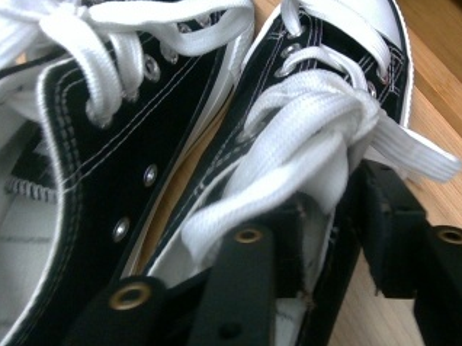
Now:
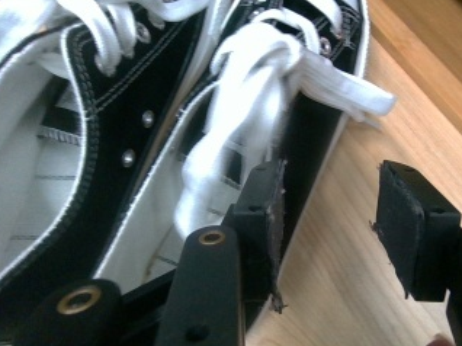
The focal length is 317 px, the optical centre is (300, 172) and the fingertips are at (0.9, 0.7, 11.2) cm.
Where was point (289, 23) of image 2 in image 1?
[333, 65]
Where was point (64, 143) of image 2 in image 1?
[38, 200]
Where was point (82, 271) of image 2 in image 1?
out of view
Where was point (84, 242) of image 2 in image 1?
out of view
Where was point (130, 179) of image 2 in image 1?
[120, 256]
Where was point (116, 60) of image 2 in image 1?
[115, 106]
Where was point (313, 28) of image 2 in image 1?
[359, 71]
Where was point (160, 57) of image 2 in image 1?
[170, 97]
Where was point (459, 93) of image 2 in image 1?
out of view
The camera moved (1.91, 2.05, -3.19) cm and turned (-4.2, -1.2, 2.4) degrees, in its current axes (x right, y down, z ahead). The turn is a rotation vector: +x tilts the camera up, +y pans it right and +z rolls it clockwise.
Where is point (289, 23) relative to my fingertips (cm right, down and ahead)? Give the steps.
In image 1: (333, 65)
Lens distortion: small
Corrected for the turn = (333, 65) rotated by (4.2, 1.2, -2.4) degrees = (336, 37)
Parallax in x = 336 - 289 = 47 px
Pixels from centre = 336 - 300 = 36 px
Depth = (focal length · move right - pixels from centre · move ahead) / parallax = (317 · 1.91 - 36 · (-3.19)) / 47 = (605.47 - (-114.84)) / 47 = 720.31 / 47 = 15.3 cm
Right of the camera = (x - centre x) · depth / focal length = (289 - 300) · 15.3 / 317 = -0.5 cm
Down from the camera = (y - centre y) · depth / focal length = (23 - 172) · 15.3 / 317 = -7.2 cm
Offset = (right, down, depth) - fingertips = (-0.5, -7.2, 15.3) - (0.9, 0.7, 11.2) = (-1.4, -7.9, 4.1) cm
Between the fingers? no
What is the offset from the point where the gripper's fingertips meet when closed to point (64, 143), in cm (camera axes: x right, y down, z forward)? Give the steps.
In image 1: (38, 200)
Lens distortion: small
Corrected for the turn = (38, 200) rotated by (4.2, 1.2, -2.4) degrees = (51, 187)
Parallax in y = 187 - 143 = 44 px
Pixels from centre = 187 - 172 = 15 px
Depth = (focal length · move down - pixels from centre · move ahead) / parallax = (317 · 2.05 - 15 · (-3.19)) / 44 = (649.85 - (-47.85)) / 44 = 697.7 / 44 = 15.9 cm
Right of the camera ≈ -12.0 cm
Down from the camera ≈ -1.5 cm
Offset = (right, down, depth) - fingertips = (-12.0, -1.5, 15.9) - (0.9, 0.7, 11.2) = (-12.9, -2.2, 4.7) cm
Between the fingers? no
